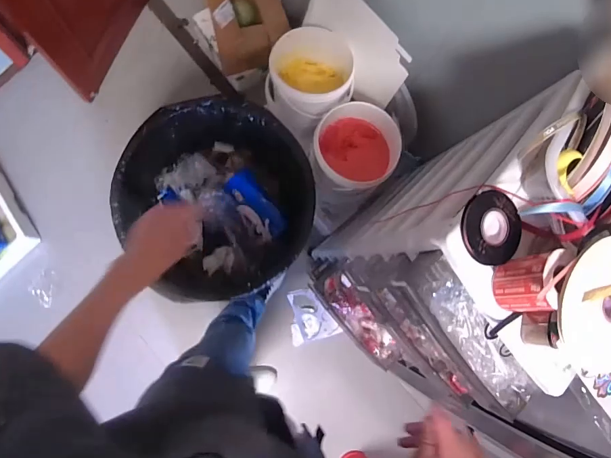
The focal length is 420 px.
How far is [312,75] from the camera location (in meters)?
1.162

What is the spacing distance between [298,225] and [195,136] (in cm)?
36.7

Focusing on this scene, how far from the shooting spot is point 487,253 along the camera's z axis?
0.484m

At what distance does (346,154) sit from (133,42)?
1048 millimetres

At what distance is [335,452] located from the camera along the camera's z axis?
4.944 ft

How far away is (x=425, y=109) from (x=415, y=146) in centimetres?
19.6

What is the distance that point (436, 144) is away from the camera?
114.3cm

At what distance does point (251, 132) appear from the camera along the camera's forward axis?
1060mm

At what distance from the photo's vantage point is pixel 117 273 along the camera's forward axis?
459 mm

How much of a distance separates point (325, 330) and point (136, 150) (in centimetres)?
68.6

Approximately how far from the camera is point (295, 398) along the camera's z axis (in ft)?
4.934

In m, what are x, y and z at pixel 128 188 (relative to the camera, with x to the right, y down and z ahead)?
(-0.450, -0.099, 0.991)

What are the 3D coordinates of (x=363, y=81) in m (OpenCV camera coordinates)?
(0.162, -0.390, 1.061)

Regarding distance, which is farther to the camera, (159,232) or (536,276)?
(159,232)

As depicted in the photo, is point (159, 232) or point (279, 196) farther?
point (279, 196)

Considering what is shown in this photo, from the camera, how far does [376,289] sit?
65.3cm

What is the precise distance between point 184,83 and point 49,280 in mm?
967

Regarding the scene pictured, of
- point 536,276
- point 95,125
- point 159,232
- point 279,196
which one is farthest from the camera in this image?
point 95,125

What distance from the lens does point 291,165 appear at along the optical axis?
1034mm

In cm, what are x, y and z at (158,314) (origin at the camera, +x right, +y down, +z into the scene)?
(-54.3, 33.5, 148.4)

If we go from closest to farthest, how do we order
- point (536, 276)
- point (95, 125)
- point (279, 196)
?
point (536, 276) < point (279, 196) < point (95, 125)

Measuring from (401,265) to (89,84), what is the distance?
1353 mm
